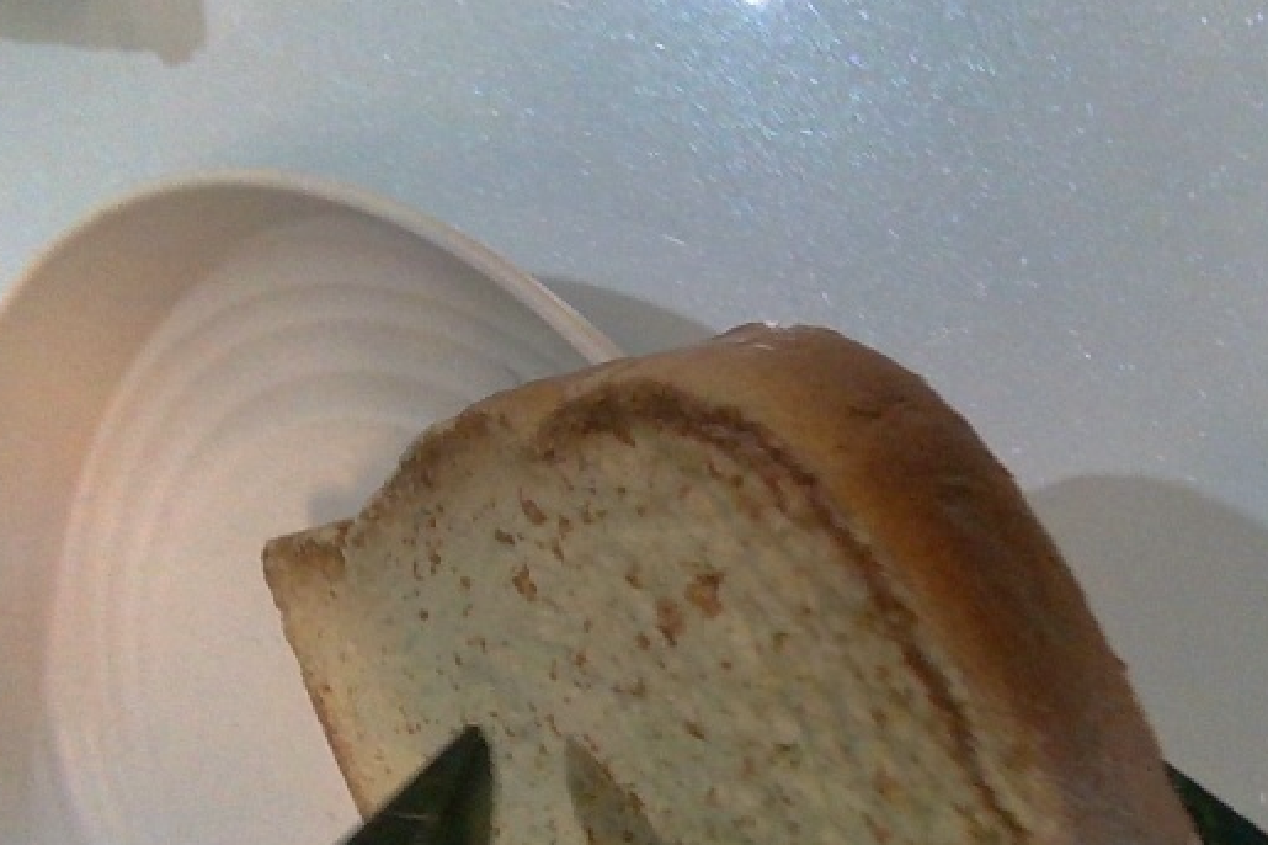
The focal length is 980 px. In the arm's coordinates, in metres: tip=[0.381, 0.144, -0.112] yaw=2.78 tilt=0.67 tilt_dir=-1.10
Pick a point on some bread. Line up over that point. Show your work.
Bread: at (759, 688)
Spot straight below the gripper: (788, 768)
Error right in the picture ≈ 0.007 m (measured parallel to the ground, though from here the point appears left of the landing spot)
Error up in the picture ≈ 0.013 m
Picture right, in the arm's axes = (cos(yaw), sin(yaw)) = (cos(2.78), sin(2.78)) = (-0.935, 0.354)
Picture up, in the arm's axes = (-sin(yaw), cos(yaw)) = (-0.354, -0.935)
Move = error right * picture right + error up * picture up = 0.007 * (-0.935, 0.354) + 0.013 * (-0.354, -0.935) = (-0.011, -0.010) m
Target = tip + move = (0.381, 0.144) + (-0.011, -0.010) = (0.370, 0.134) m
Length of the move = sqrt((-0.011)^2 + (-0.010)^2) = 0.015 m
Lined up before the move (within 0.02 m)? 0.015 < 0.02, so yes
